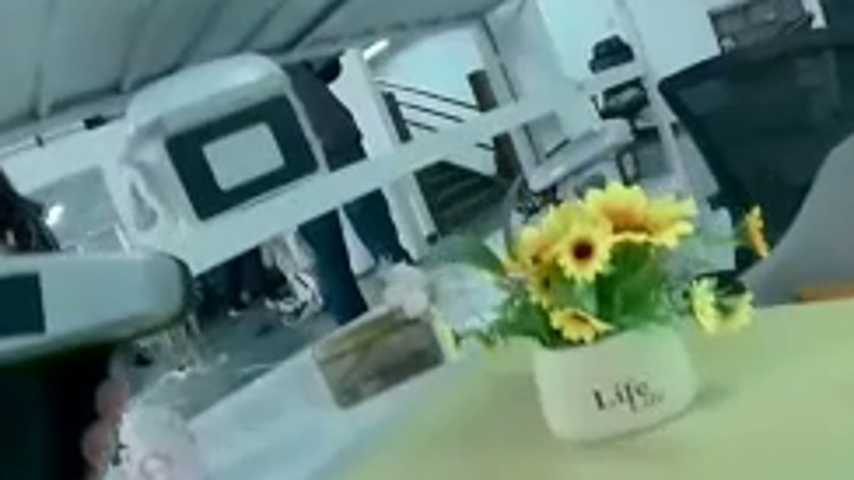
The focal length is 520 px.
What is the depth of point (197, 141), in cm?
79.0
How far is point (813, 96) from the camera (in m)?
0.792
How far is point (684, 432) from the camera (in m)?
0.341
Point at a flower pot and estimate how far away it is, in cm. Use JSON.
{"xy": [614, 376], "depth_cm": 36.0}
